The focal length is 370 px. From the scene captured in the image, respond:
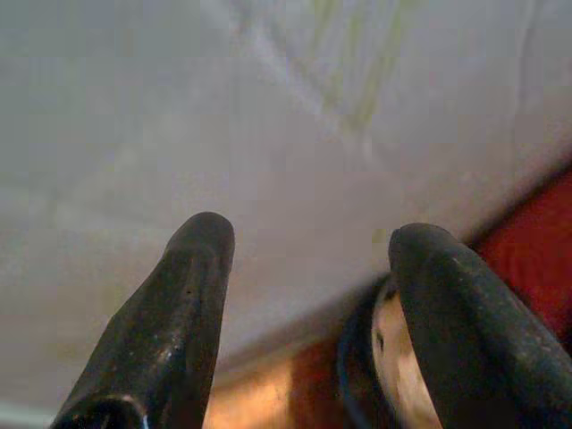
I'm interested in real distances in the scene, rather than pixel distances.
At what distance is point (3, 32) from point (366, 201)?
24.9cm

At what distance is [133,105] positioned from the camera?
14.0cm

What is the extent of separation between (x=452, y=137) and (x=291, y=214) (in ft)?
0.45

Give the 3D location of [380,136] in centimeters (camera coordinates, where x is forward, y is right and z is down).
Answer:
(22.9, 5.9, -5.2)

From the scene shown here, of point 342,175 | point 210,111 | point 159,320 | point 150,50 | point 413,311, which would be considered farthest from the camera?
point 342,175

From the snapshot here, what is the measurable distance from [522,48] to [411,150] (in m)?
0.09

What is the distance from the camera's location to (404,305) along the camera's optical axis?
0.310 ft

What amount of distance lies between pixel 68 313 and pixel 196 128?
0.576 ft

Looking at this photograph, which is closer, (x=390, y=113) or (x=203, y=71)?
(x=203, y=71)

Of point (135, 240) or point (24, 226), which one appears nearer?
point (24, 226)

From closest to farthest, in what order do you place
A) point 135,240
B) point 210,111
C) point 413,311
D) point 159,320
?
point 159,320, point 413,311, point 210,111, point 135,240

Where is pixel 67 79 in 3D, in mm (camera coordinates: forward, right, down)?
(121, -75, -47)

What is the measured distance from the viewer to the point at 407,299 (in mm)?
91

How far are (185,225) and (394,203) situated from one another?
268mm

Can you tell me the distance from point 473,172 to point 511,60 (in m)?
0.14

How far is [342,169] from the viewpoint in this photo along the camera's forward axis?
244 mm

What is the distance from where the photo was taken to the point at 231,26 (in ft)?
0.43

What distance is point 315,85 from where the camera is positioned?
0.17m

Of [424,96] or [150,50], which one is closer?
[150,50]

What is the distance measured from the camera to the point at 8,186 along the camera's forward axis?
146mm

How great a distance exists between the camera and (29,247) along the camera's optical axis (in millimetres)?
179

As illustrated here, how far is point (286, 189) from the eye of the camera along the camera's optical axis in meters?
0.23

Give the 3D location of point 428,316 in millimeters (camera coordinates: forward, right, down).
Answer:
(79, 31, 22)
